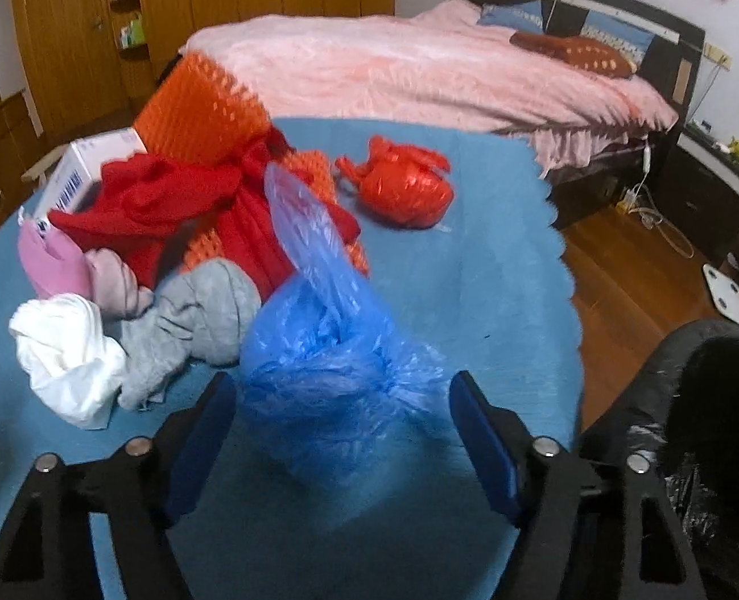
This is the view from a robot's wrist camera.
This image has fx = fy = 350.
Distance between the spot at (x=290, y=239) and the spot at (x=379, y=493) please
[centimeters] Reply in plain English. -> A straight line from the spot at (x=290, y=239) to the spot at (x=379, y=493) would be 9.9 cm long.
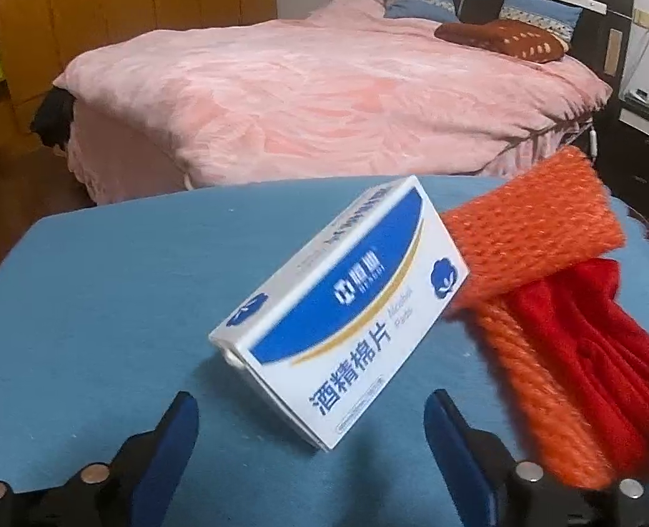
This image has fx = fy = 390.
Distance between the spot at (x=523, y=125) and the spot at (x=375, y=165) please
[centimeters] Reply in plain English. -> A straight line from the spot at (x=523, y=125) to the spot at (x=375, y=165) would be 49.3 cm long.
